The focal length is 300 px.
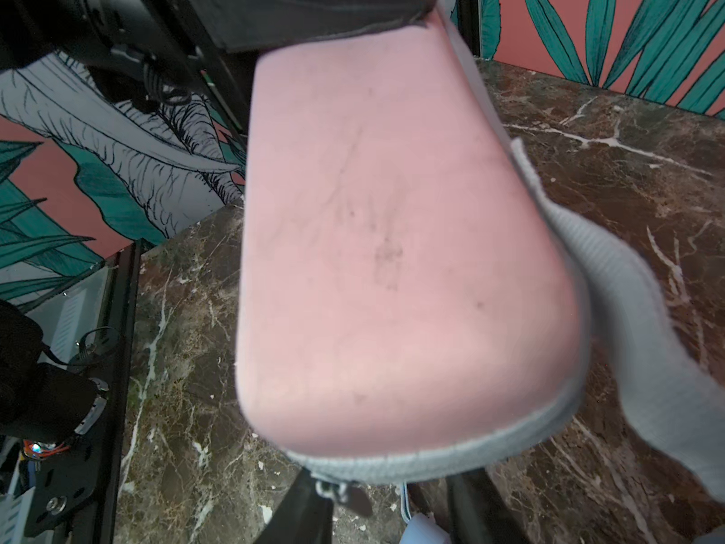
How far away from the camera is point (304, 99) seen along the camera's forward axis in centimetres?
10.2

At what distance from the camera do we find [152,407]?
339 millimetres

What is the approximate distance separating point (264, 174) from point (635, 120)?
46.6 centimetres

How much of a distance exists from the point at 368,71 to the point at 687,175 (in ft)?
1.23

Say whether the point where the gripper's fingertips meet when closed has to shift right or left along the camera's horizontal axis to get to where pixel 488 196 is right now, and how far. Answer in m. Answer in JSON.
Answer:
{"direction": "right", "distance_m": 0.020}

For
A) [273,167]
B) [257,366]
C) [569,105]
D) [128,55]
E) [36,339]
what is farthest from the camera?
[569,105]

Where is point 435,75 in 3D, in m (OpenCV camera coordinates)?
(0.022, -0.055, 0.091)

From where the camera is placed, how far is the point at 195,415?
314mm

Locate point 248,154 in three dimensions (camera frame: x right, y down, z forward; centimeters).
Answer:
(-3.5, -3.4, 10.0)

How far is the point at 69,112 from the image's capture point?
0.46 m

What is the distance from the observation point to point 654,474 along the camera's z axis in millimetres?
171

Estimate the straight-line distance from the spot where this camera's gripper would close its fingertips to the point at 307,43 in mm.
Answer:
136

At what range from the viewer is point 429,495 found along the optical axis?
8.17 inches

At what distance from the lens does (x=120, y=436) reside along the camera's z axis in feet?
1.09

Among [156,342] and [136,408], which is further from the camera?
[156,342]

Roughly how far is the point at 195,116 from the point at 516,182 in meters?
0.58

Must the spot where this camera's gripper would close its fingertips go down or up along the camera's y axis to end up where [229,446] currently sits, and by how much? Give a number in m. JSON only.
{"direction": "down", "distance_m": 0.093}

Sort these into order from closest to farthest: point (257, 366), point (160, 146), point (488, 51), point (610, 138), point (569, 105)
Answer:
point (257, 366) < point (610, 138) < point (569, 105) < point (160, 146) < point (488, 51)

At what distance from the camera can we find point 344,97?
0.10 meters

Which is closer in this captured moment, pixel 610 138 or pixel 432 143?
pixel 432 143

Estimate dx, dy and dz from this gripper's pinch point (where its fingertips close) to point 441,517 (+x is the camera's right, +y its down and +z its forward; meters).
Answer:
(0.045, 0.102, 0.105)

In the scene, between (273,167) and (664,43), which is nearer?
(273,167)

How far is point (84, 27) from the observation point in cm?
15.6

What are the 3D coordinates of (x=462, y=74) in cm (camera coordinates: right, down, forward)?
(3.1, -5.6, 9.3)

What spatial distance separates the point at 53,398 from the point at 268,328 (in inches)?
15.23

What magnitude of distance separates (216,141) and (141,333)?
313mm

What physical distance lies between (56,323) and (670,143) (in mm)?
846
